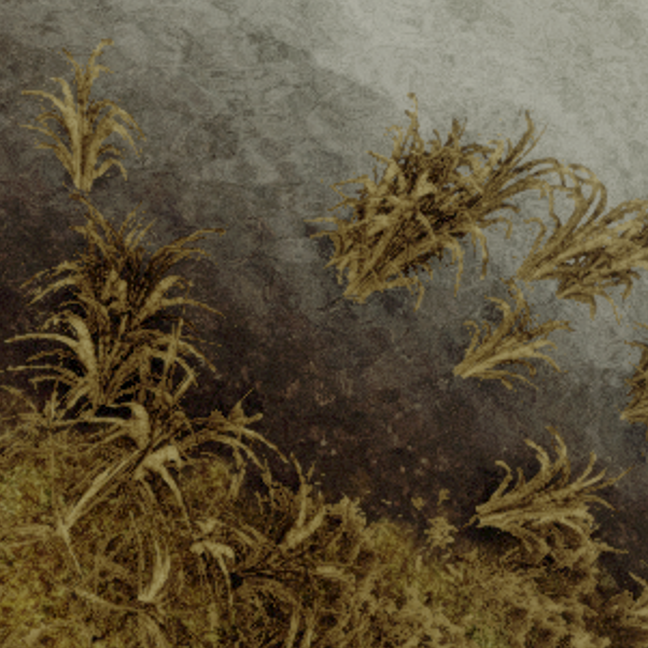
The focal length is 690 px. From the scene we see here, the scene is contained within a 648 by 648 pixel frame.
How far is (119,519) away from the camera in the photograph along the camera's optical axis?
4.68 m

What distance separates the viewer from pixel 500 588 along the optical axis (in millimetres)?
5129

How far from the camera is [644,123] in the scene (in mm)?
8285

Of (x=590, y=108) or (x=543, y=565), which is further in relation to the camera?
(x=590, y=108)

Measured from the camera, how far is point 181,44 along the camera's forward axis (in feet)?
20.6

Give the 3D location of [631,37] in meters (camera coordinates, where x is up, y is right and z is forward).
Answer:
(3.90, 4.18, 8.89)

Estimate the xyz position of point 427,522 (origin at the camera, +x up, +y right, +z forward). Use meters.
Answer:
(-1.51, 0.81, 5.39)

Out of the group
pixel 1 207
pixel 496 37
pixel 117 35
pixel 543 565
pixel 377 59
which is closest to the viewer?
pixel 1 207

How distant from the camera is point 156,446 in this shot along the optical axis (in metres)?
4.12

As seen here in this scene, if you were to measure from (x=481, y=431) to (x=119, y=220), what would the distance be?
3.43 meters

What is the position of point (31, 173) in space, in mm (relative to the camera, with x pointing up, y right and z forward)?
(1174, -2229, 5338)

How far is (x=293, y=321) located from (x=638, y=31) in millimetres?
6937

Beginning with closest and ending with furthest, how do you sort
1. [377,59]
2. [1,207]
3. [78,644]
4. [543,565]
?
[78,644] < [1,207] < [543,565] < [377,59]

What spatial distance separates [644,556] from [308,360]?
133 inches

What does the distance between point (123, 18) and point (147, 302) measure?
3.39 meters

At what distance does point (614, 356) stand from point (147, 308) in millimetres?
4650

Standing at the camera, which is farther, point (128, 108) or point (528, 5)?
point (528, 5)

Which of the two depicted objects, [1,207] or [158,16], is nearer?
[1,207]

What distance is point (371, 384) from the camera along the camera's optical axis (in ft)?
18.6

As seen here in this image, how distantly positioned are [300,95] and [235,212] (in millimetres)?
1543

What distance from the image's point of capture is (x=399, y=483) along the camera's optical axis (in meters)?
5.43

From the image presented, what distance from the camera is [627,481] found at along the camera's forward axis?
6.18 m

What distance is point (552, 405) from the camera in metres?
6.21
